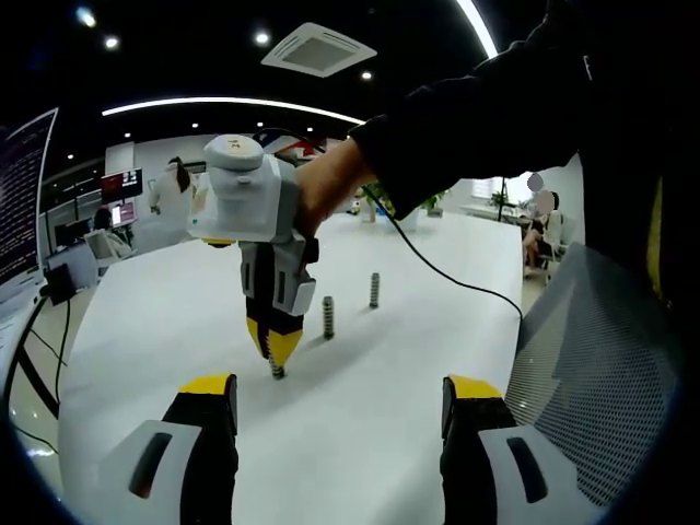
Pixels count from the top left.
What's farther from the viewpoint: the surface at <206, 205> or the spring at pixel <279, 371>?

spring at pixel <279, 371>

is the surface at <337, 263> more distant from the lens than the surface at <386, 303>
(Y/N)

Y

